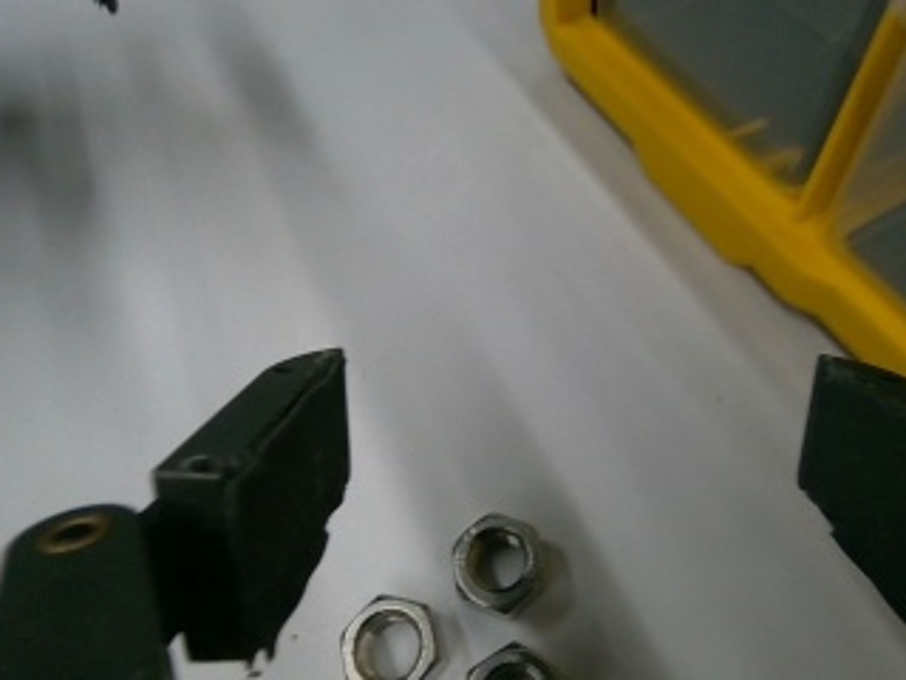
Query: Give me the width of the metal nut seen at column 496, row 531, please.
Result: 2.2 cm.
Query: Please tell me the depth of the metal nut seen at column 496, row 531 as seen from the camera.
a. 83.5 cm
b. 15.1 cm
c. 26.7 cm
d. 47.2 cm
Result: b
